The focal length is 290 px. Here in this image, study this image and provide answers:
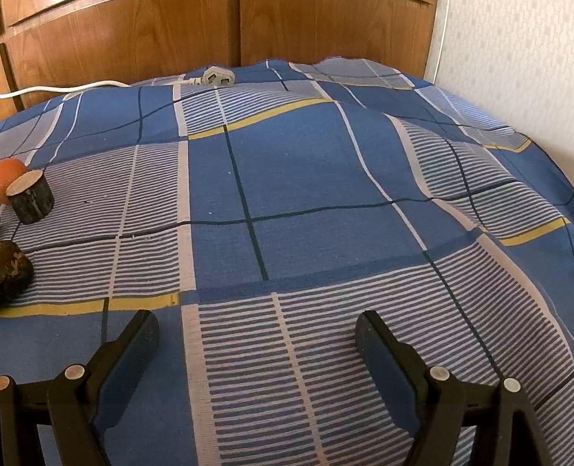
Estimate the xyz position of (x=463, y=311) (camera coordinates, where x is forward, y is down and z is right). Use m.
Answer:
(0.122, 0.039, 0.091)

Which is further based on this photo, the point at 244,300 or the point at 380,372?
the point at 244,300

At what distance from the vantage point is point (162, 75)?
13.89 inches

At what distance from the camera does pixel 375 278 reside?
0.134m

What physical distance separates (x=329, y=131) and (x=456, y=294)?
0.144 m

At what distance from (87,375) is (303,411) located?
0.072 meters

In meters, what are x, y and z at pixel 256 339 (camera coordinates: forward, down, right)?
(0.108, 0.042, -0.011)

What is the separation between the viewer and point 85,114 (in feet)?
0.784

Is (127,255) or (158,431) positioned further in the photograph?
(127,255)

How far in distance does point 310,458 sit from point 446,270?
0.380 ft

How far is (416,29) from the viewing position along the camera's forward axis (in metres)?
0.395

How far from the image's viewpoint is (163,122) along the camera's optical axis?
224 millimetres

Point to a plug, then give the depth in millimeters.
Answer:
(218, 76), 275 millimeters

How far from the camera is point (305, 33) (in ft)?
1.213

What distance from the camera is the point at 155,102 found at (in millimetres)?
229

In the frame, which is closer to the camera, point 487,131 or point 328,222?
point 328,222

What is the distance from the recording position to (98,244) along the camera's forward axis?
5.23 inches

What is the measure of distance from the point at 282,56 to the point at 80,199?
372 millimetres
